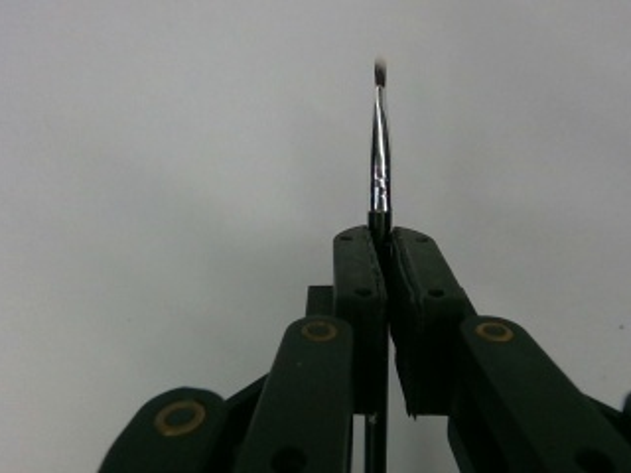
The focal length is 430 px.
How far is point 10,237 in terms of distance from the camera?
0.151 metres

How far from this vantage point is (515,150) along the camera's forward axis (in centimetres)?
13.8

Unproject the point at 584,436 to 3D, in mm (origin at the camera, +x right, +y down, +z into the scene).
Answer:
(31, 23, 47)

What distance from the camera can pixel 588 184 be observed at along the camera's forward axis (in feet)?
0.445

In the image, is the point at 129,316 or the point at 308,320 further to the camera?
the point at 129,316

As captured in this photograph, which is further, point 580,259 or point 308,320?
point 580,259

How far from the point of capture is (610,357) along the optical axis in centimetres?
13.3

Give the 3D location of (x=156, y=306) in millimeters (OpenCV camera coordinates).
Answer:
(-52, 23, 146)

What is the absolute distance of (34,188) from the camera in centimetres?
15.1

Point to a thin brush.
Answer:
(379,148)

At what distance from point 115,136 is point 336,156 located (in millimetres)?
75

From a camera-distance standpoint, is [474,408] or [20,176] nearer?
[474,408]

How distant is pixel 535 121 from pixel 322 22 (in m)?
0.079

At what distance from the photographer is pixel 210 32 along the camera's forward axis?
148 millimetres

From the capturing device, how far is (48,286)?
0.488 feet

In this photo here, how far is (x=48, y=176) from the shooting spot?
15.1 centimetres

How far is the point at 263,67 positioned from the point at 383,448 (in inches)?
4.77

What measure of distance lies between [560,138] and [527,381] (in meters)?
0.109
